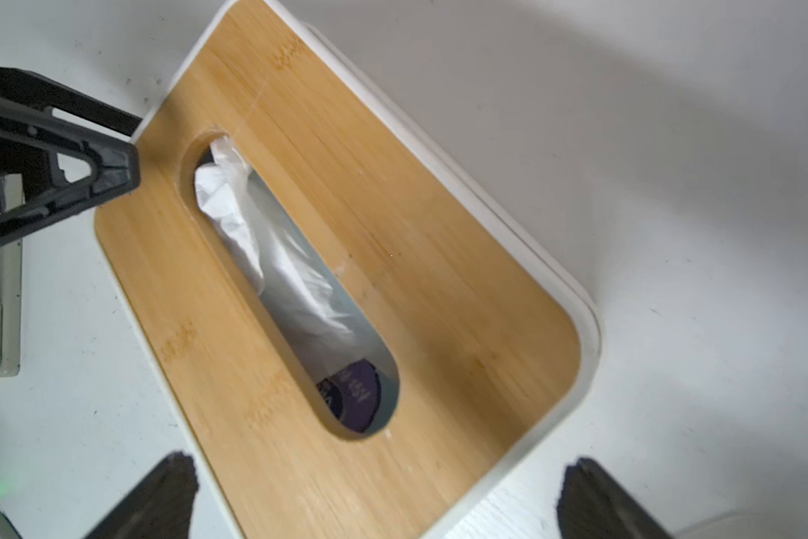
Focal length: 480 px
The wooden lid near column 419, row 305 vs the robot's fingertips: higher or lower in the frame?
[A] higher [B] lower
A

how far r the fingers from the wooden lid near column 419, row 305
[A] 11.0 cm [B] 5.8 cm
B

